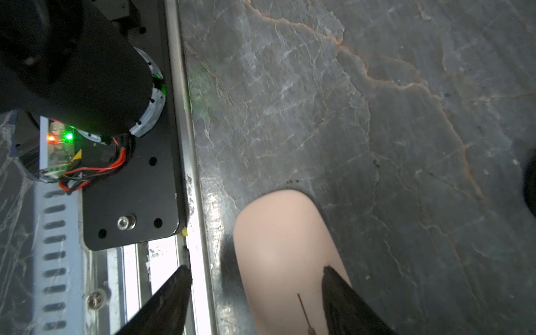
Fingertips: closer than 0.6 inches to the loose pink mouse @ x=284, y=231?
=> no
